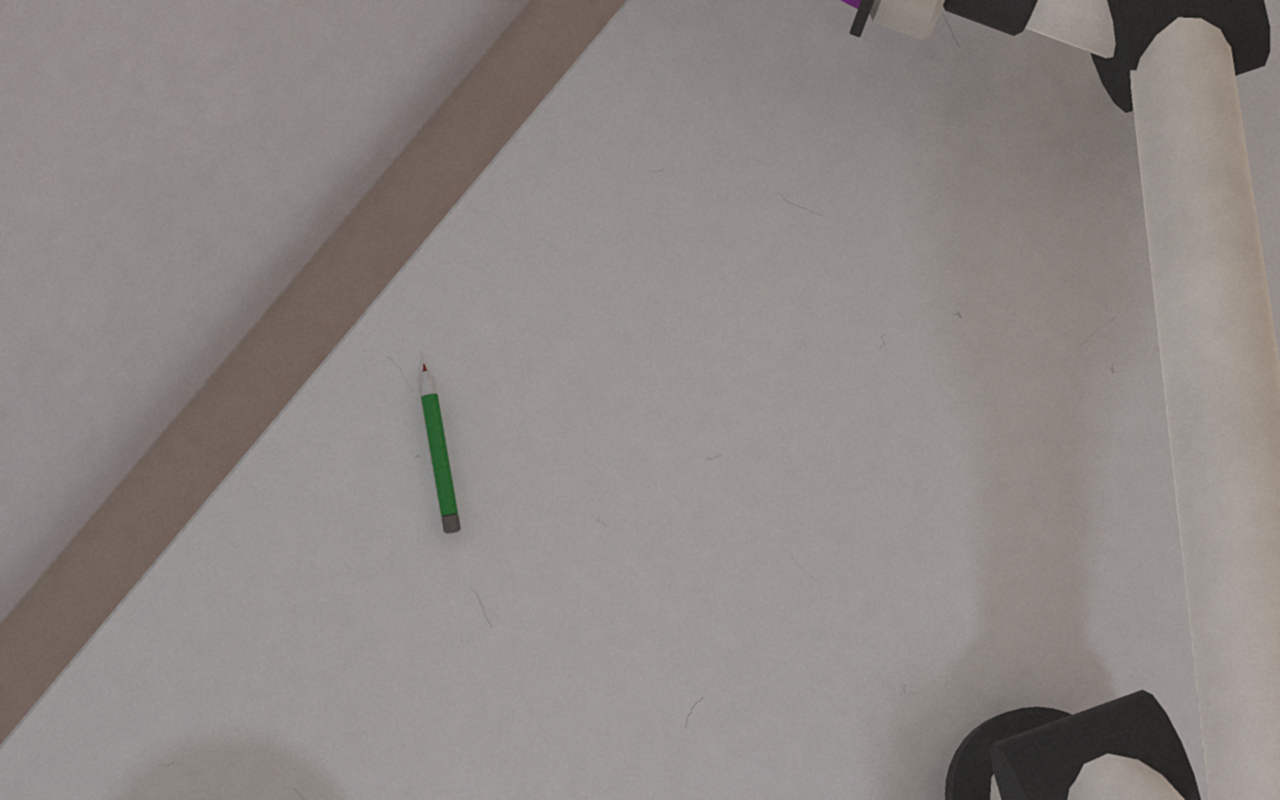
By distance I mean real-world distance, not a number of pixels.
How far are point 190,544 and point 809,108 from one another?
15.43 inches

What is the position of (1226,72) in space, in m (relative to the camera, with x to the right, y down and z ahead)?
(0.277, -0.155, 1.085)

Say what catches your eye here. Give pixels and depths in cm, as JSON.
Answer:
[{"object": "pen", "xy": [439, 456], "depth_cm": 116.3}]

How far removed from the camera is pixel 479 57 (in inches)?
49.09

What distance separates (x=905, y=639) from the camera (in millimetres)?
1157

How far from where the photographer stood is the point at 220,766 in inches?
44.94

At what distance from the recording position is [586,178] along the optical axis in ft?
3.939

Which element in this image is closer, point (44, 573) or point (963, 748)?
point (963, 748)

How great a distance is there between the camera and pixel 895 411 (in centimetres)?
117.9

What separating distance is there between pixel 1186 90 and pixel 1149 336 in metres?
0.163

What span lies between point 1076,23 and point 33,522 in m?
0.565

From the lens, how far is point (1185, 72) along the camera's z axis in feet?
3.532

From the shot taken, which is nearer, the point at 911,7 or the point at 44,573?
the point at 911,7

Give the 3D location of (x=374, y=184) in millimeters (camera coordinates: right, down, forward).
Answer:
(-143, -116, 1238)

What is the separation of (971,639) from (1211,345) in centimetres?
25.1

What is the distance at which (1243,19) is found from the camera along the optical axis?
3.629ft

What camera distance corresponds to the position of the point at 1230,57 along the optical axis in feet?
3.616
